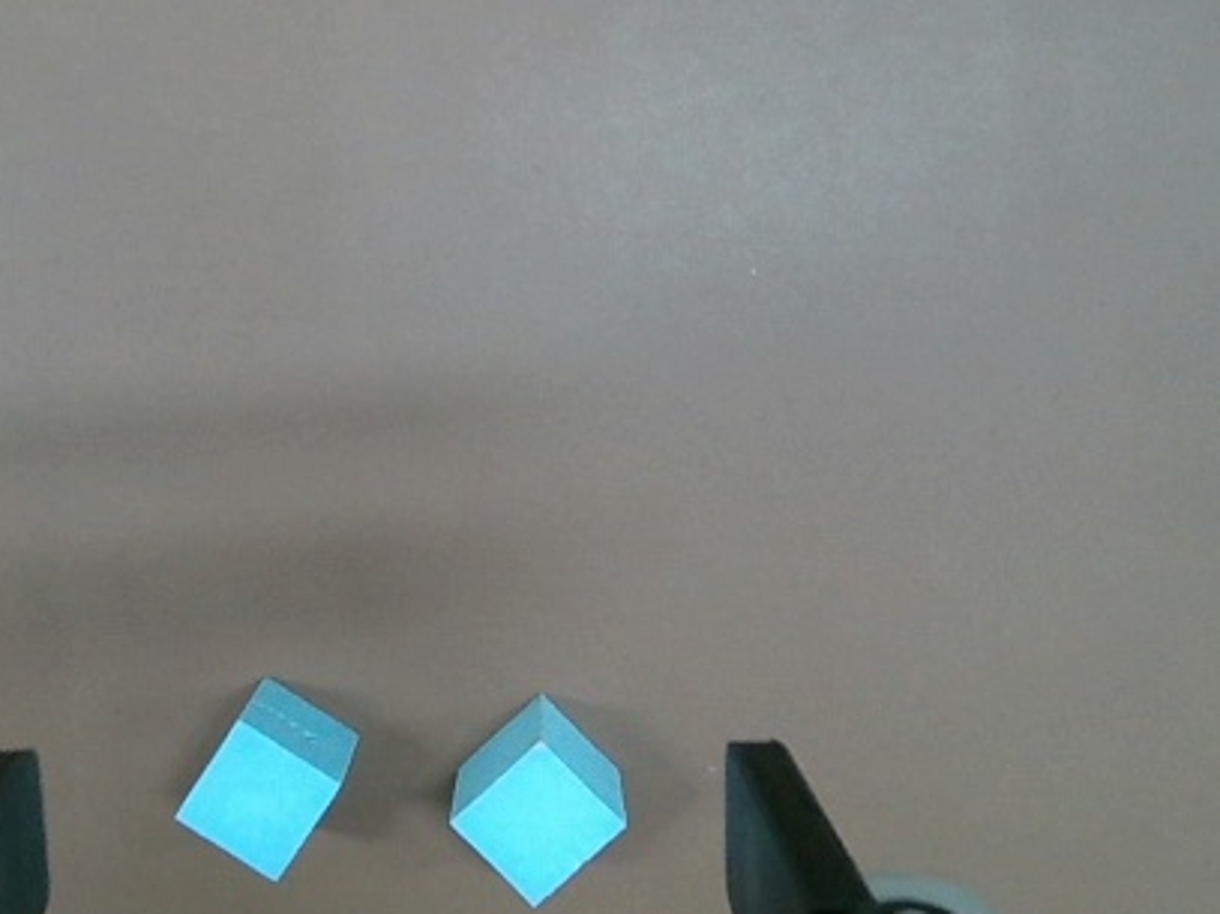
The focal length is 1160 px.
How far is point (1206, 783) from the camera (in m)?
0.583
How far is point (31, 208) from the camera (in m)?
0.599
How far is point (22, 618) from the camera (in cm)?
61.6
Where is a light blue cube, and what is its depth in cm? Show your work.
Location: (268, 783)
Edge pixels: (227, 849), (316, 710)
Size in the image = sqrt((316 - 227)**2 + (849 - 710)**2) = 165 px
Real size ~ 7.7 cm
Distance from the camera = focal length * real size / size in the image = 1160 * 7.7 / 165 = 54.1 cm
